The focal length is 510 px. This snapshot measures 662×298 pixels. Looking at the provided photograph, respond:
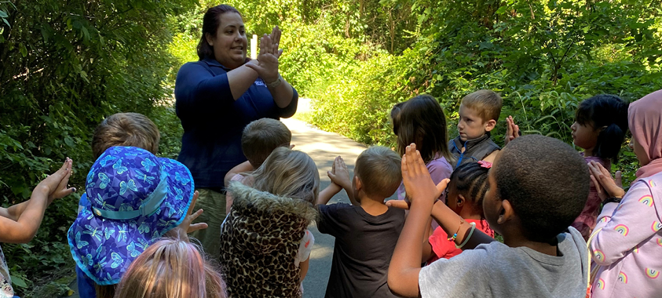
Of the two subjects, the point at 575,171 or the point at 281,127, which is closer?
the point at 575,171

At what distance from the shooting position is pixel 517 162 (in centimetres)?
153

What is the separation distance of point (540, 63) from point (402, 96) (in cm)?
480

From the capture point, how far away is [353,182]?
2592 mm

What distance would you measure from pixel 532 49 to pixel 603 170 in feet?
11.7

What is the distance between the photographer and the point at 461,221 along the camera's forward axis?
2.02 m

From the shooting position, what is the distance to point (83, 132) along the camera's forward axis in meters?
4.94

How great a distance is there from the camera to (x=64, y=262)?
4312mm

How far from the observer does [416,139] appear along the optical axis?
10.7 feet

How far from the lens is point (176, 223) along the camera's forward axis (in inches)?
83.0

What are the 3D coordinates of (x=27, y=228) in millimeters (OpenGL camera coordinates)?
(-1197, -315, -1999)

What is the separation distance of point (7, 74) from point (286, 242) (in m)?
3.42

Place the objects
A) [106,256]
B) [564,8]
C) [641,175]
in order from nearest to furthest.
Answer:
[106,256] < [641,175] < [564,8]

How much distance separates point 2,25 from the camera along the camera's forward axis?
404 centimetres

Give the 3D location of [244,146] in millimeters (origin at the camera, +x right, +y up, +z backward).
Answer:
(-451, 14, -2643)

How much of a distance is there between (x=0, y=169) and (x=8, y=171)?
103 mm

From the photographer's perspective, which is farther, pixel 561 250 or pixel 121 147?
pixel 121 147

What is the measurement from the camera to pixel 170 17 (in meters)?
9.70

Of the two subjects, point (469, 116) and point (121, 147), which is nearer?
point (121, 147)

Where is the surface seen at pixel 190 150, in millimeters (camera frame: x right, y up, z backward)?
(-743, -6, -2676)

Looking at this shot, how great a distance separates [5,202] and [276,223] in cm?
297

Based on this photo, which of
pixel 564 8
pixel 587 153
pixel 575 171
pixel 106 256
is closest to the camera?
pixel 575 171

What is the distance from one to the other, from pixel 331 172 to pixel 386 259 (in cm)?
58
